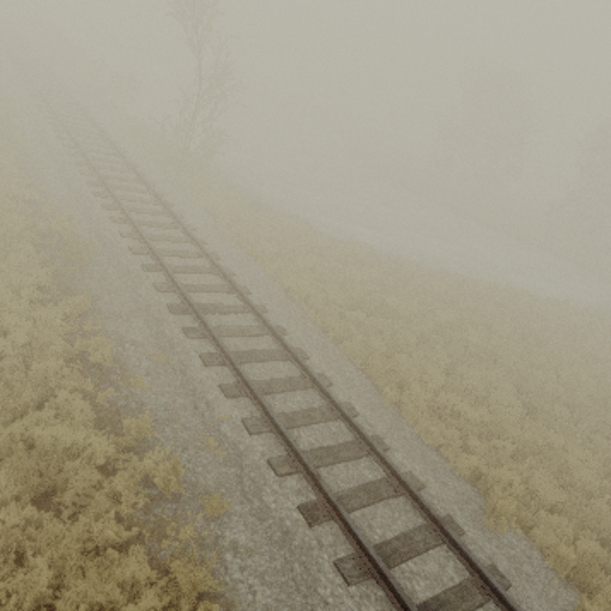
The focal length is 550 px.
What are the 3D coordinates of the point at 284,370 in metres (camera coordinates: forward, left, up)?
(12.09, 0.36, -1.29)

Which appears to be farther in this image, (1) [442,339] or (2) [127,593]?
(1) [442,339]

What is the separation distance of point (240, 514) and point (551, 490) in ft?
21.6

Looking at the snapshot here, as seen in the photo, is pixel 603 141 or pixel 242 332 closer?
pixel 242 332

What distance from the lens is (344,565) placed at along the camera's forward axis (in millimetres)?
8109

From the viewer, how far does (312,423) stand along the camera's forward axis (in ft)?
35.1

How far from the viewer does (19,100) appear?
25.6m

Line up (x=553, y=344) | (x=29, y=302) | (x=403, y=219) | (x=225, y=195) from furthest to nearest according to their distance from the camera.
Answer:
1. (x=403, y=219)
2. (x=225, y=195)
3. (x=553, y=344)
4. (x=29, y=302)

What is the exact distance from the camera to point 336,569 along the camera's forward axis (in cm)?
810

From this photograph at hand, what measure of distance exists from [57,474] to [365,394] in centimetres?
619

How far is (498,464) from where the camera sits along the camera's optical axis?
12.0 meters

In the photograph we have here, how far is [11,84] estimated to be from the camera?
2771cm

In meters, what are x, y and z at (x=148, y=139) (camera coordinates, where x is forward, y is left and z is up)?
(26.20, 7.35, 8.01)

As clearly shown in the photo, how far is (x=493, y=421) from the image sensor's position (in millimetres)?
12897

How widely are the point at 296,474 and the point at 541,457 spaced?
256 inches

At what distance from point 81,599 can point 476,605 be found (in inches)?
201

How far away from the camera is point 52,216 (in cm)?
1583

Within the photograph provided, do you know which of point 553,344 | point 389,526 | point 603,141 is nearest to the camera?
point 389,526

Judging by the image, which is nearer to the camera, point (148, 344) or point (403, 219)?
point (148, 344)

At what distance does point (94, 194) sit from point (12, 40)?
30022 millimetres

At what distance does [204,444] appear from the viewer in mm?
9672
